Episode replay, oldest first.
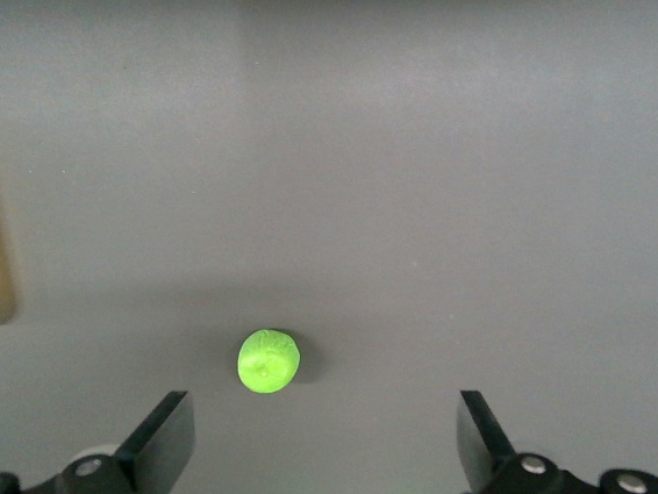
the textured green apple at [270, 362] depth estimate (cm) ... 54.4
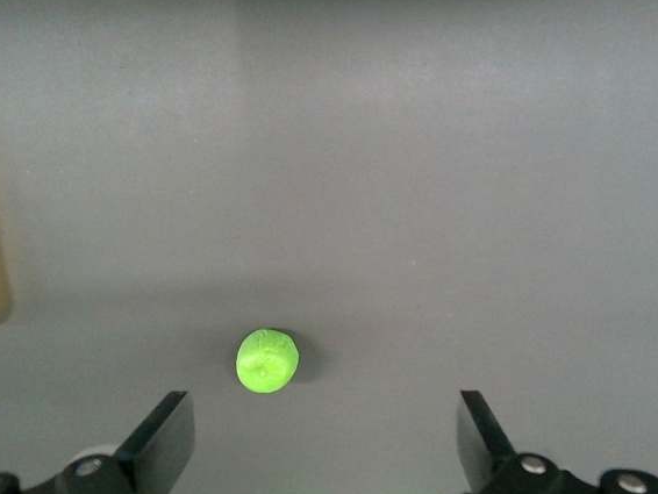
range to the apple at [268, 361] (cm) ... 54.2
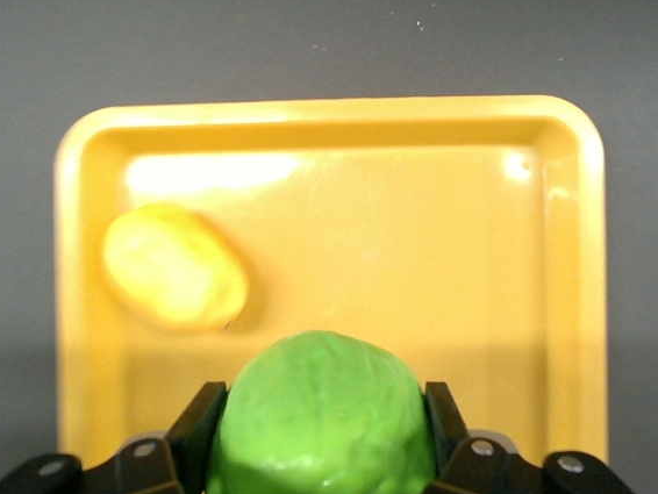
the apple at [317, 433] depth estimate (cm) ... 12.4
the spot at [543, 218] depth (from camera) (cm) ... 29.3
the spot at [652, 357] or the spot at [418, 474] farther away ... spot at [652, 357]
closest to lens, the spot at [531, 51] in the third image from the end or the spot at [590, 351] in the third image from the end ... spot at [531, 51] in the third image from the end
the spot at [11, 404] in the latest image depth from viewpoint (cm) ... 32.0
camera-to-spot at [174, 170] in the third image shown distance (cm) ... 31.1
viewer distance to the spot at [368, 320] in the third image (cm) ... 30.0
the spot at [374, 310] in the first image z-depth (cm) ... 58.7
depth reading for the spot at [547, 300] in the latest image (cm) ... 29.2
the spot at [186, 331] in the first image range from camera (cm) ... 60.6
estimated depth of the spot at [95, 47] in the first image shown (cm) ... 53.2
